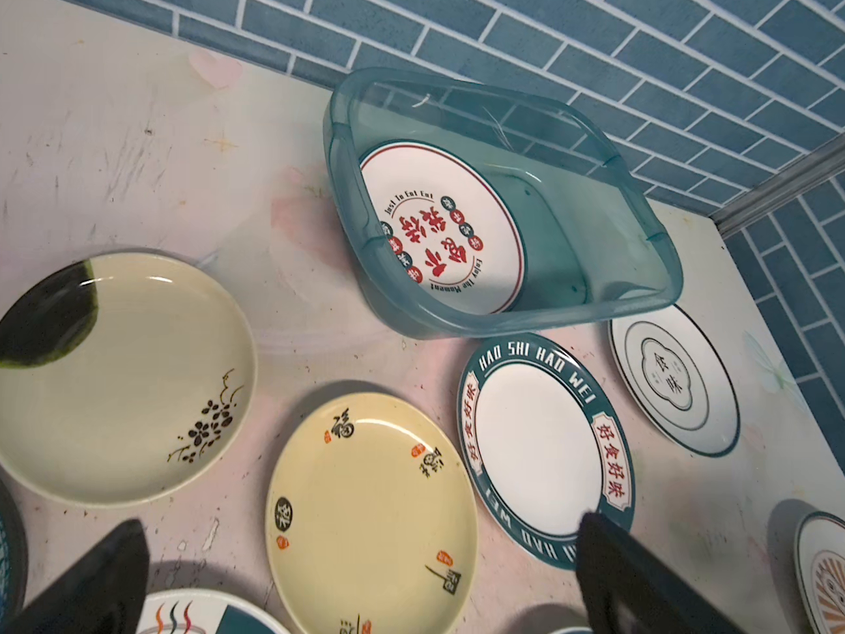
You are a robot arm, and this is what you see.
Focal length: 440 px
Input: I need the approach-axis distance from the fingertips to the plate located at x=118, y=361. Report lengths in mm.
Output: Approx. 167 mm
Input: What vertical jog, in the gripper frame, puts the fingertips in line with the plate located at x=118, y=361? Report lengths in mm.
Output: Down 87 mm
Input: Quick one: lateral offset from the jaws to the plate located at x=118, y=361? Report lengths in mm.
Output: Left 158 mm
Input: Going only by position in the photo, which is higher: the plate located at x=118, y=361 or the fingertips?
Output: The plate located at x=118, y=361
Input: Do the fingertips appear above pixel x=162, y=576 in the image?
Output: Yes
